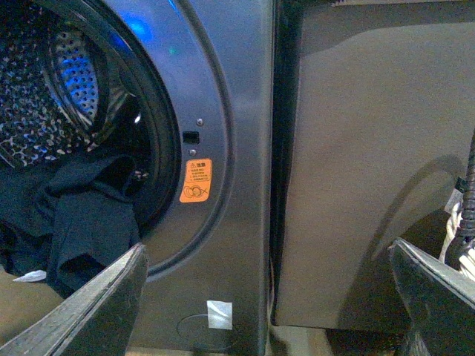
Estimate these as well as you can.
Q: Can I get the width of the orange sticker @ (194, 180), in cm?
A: It measures about 3.3 cm.
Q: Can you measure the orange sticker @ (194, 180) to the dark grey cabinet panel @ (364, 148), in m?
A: Around 0.199 m, point to point.
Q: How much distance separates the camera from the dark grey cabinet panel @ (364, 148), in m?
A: It's about 0.334 m away.
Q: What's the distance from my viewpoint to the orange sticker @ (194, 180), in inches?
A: That's 14.0 in.
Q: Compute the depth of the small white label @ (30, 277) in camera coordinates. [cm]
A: It's about 42.2 cm away.
